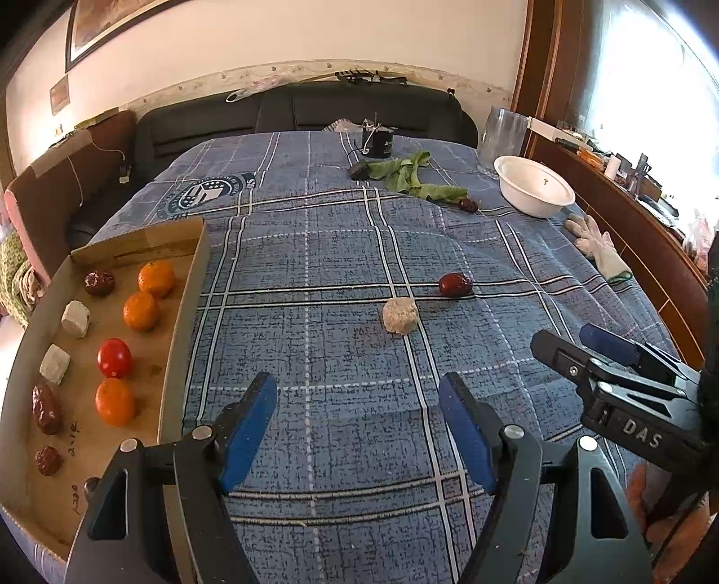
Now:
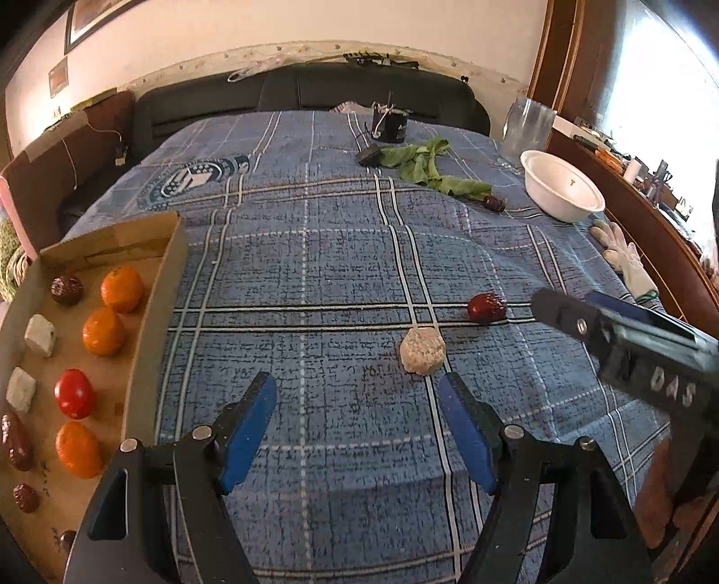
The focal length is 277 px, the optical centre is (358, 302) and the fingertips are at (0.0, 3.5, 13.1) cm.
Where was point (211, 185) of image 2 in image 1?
[225, 198]
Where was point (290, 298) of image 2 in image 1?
[296, 282]
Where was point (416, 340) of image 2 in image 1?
[393, 306]
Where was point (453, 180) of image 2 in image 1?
[431, 187]
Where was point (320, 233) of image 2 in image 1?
[319, 234]
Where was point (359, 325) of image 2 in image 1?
[351, 300]
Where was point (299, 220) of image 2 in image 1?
[301, 225]
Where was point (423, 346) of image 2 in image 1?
[399, 309]
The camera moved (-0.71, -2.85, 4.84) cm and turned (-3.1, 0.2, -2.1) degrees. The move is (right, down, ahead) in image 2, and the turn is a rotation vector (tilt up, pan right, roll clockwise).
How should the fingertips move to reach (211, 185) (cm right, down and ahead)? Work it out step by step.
Same point in image 1: (225, 198)
Lens distortion: too large to triangulate
Depth: about 25.5 cm
Right of the camera: about -16.2 cm
Down from the camera: about -12.9 cm
From the fingertips = (right, down, depth) - fingertips = (-16.2, -12.9, 25.5) - (0.0, 3.5, 13.1) = (-16.2, -16.4, 12.4) cm
Between the fingers? no
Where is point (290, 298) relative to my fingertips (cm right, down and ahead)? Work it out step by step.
Same point in image 1: (296, 282)
Lens distortion: small
Corrected for the turn = (296, 282) rotated by (3.1, -0.2, 2.1) degrees = (296, 265)
Shift in y = 265 - 298 = -33 px
Pixels from centre = 265 - 302 = -37 px
Depth = (focal length * move down - pixels from centre * move ahead) / shift = (277 * (-2.85) - (-37) * 4.84) / (-33) = (-789.45 - (-179.08)) / (-33) = -610.37 / (-33) = 18.5 cm
Right of the camera = (x - centre x) * depth / focal length = (290 - 358) * 18.5 / 277 = -4.5 cm
Down from the camera = (y - centre y) * depth / focal length = (298 - 302) * 18.5 / 277 = -0.3 cm
From the fingertips = (right, down, depth) - fingertips = (-4.5, -0.3, 18.5) - (0.0, 3.5, 13.1) = (-4.5, -3.8, 5.4) cm
Between the fingers? no
